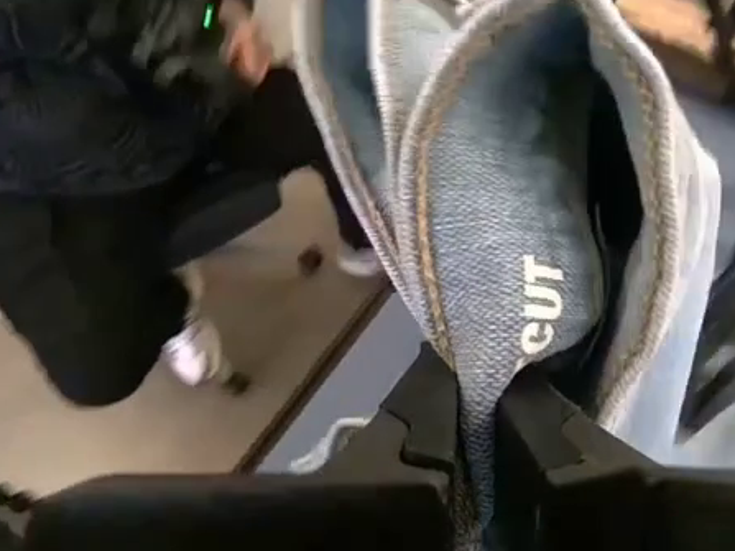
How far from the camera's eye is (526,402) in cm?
7.5

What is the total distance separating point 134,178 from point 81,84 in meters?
0.138

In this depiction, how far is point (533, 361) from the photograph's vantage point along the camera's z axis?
0.088 meters

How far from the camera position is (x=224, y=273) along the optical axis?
143.0cm

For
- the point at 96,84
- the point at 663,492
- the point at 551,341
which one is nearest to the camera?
the point at 663,492

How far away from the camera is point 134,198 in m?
0.756

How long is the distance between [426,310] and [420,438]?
30 millimetres

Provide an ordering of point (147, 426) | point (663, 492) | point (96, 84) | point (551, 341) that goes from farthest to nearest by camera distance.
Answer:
1. point (147, 426)
2. point (96, 84)
3. point (551, 341)
4. point (663, 492)

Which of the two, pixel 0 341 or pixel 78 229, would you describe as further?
pixel 0 341

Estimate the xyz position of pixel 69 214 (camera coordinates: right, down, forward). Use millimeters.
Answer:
(-377, -77, 699)

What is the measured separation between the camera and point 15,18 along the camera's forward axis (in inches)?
21.13

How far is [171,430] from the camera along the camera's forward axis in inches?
47.80

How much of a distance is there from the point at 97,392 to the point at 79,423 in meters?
0.598

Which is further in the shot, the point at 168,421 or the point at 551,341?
the point at 168,421

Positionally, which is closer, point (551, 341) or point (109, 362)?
point (551, 341)

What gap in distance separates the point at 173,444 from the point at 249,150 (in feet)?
2.311

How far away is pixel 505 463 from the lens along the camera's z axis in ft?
0.238

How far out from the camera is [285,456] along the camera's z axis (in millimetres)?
455

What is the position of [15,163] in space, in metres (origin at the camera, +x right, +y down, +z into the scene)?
(-0.402, -0.128, 0.633)

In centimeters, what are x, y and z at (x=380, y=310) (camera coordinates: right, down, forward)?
(1.4, 3.4, 53.0)

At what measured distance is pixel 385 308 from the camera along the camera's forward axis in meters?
0.531

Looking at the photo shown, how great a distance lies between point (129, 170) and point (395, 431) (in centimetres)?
71.6

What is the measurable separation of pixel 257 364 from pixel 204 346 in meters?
0.233
